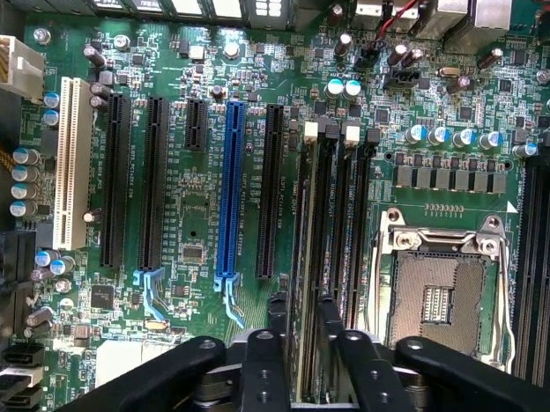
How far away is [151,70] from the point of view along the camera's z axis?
0.606ft

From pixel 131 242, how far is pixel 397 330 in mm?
152

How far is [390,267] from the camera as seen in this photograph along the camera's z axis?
18.7 cm

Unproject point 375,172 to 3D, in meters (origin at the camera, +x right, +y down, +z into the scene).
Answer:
(0.054, -0.018, 0.187)

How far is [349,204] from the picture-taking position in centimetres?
18.6

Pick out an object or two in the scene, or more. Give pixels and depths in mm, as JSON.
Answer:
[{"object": "metal CPU socket", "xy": [433, 295], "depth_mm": 187}, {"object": "ram", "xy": [303, 226], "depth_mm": 185}]

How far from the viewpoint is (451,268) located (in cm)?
18.7

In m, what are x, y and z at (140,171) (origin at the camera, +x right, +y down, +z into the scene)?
(-0.072, -0.019, 0.185)

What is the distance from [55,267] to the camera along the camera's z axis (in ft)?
0.578

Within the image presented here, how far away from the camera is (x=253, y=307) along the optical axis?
18.7 cm

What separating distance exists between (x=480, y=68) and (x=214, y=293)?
18.9 cm

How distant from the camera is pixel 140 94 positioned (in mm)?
185

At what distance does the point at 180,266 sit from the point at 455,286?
0.150 meters

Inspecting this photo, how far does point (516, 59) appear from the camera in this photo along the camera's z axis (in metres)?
0.188

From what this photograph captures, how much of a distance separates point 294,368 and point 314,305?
0.036m
